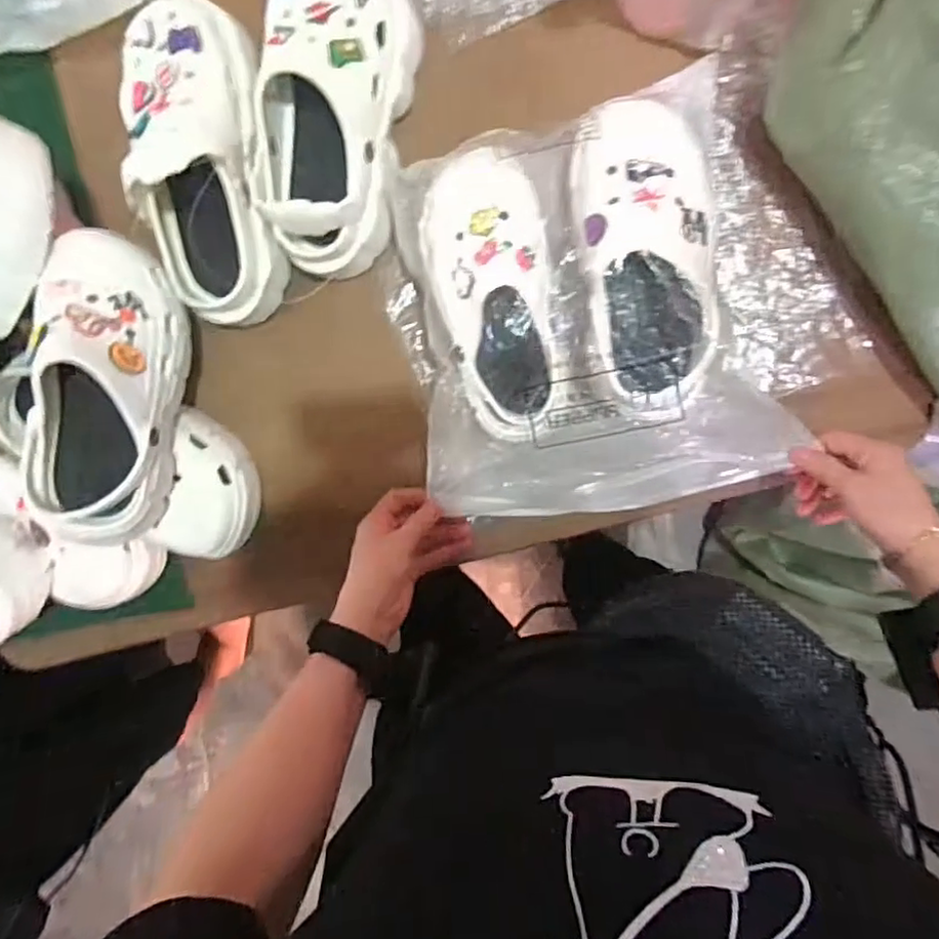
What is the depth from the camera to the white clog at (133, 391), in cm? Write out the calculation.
Edge pixels: (122, 236), (74, 542)
Physical size parallel to the image plane ≈ 24.8 cm
Apparent size = √((122 - 74)² + (542 - 236)²) = 310 px
Focal length ≈ 650 px
Distance from the camera = focal length · physical size / apparent size = 650 · 24.8 / 310 = 52.0 cm
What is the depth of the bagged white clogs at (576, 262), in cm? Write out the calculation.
Edge pixels: (608, 101), (710, 500)
Physical size parallel to the image plane ≈ 33.4 cm
Apparent size = √((710 - 608)² + (500 - 101)²) = 412 px
Distance from the camera = focal length · physical size / apparent size = 650 · 33.4 / 412 = 52.7 cm
